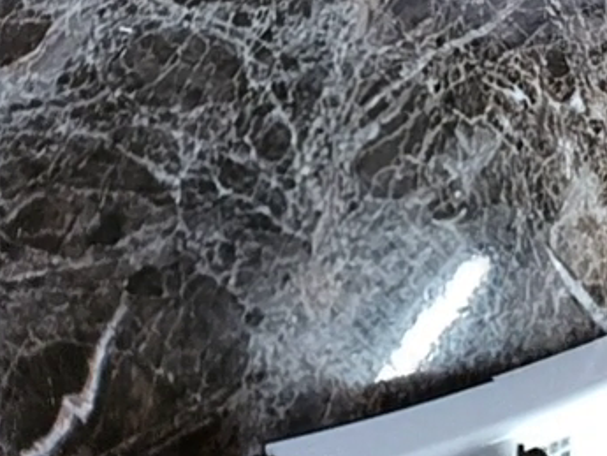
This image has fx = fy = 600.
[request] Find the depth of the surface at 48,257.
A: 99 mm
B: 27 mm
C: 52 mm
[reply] A: 99 mm
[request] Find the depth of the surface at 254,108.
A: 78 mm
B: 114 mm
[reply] B: 114 mm
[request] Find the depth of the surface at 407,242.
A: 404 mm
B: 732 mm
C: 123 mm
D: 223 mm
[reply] C: 123 mm
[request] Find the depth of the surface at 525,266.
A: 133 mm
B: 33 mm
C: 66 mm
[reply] A: 133 mm
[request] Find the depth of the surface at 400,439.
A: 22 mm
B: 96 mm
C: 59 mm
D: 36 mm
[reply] B: 96 mm
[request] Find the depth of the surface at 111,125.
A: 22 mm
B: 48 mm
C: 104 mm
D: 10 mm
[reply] C: 104 mm
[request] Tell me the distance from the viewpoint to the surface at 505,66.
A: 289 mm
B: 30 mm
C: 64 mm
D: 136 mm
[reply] D: 136 mm
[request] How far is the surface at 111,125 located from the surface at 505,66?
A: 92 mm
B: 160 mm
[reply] A: 92 mm
